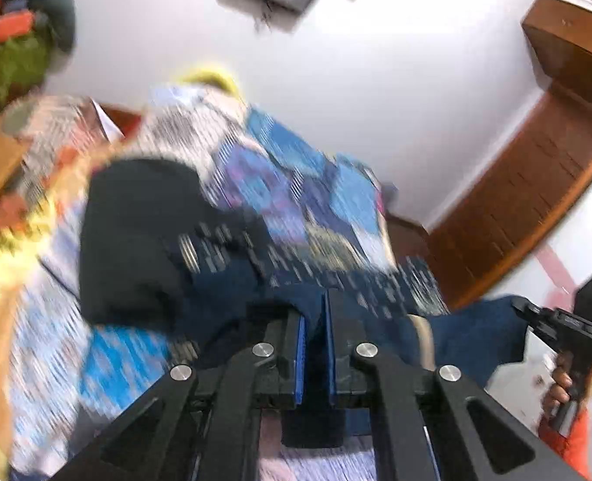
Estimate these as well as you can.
nearest pick (the spot at pixel (396,26), the spot at pixel (406,215)): The spot at pixel (396,26).
the spot at pixel (246,364) range from camera: 7.2 centimeters.
the spot at pixel (324,101) z distance from camera: 132.3 centimeters.
Euclidean distance the spot at pixel (246,364) to the spot at pixel (396,26): 158.3 centimeters.
depth at the spot at pixel (164,322): 29.0 centimeters.
the spot at pixel (235,164) depth estimate: 53.9 centimeters.
